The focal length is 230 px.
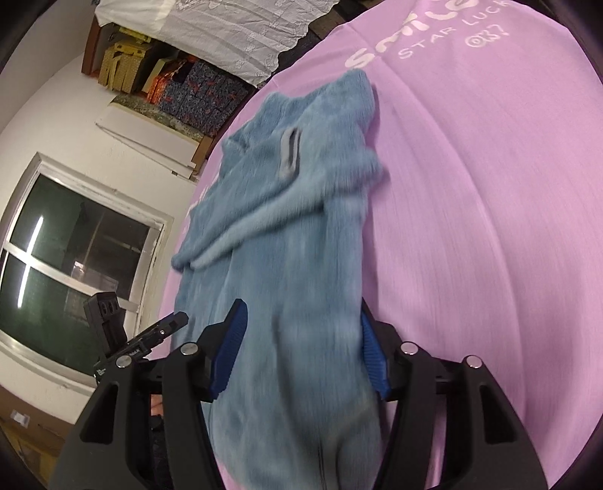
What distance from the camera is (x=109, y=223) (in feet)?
3.58

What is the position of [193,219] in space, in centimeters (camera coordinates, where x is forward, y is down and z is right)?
(37.3, -4.8, -18.4)

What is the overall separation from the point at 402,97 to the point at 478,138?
0.09 meters

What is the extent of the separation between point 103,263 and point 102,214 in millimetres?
308

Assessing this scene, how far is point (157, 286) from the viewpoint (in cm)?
116.6

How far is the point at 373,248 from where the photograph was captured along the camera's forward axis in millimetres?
128

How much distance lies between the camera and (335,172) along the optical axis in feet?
0.45

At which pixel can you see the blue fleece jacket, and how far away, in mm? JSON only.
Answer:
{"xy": [297, 301], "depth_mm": 133}

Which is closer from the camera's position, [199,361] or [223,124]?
[199,361]

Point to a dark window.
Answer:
(71,264)

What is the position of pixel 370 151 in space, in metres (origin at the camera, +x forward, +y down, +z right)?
(0.133, -0.061, 0.046)

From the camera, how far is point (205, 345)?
8.1 cm

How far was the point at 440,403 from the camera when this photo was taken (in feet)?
0.22

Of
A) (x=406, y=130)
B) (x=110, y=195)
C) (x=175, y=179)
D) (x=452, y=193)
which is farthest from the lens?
(x=175, y=179)

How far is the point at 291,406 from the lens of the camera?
0.353 feet

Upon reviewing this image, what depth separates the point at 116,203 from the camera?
1.12m

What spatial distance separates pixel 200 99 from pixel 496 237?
1639 millimetres

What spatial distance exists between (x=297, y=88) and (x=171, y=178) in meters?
1.30

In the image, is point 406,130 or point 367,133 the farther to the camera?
point 367,133
